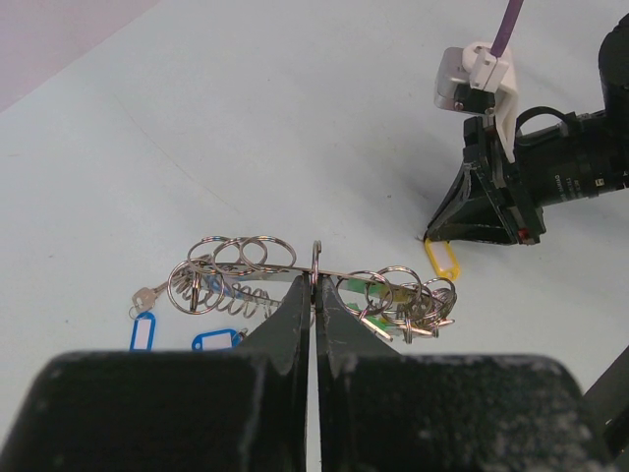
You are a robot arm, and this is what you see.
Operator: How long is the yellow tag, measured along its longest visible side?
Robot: 4.0 centimetres
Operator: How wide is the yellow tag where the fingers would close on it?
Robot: 2.4 centimetres
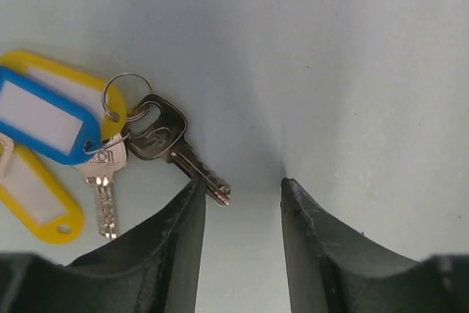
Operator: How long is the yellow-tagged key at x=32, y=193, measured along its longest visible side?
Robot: 3.8 centimetres
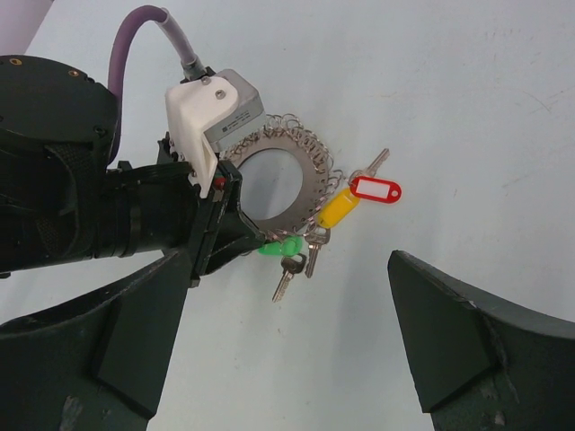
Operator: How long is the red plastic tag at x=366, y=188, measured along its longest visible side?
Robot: 4.8 centimetres
